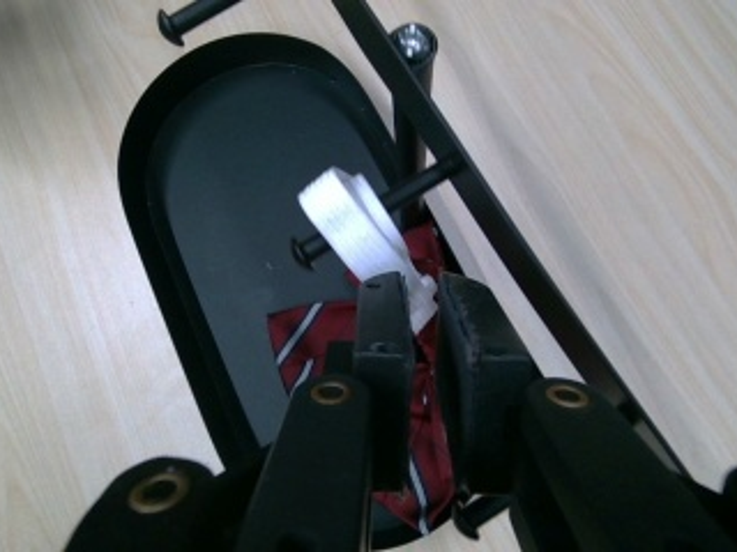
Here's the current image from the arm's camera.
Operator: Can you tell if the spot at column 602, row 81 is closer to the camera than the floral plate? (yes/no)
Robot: I can't find the floral plate in this picture.
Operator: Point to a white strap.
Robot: column 355, row 226
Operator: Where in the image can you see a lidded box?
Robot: I can't find the lidded box in this picture.
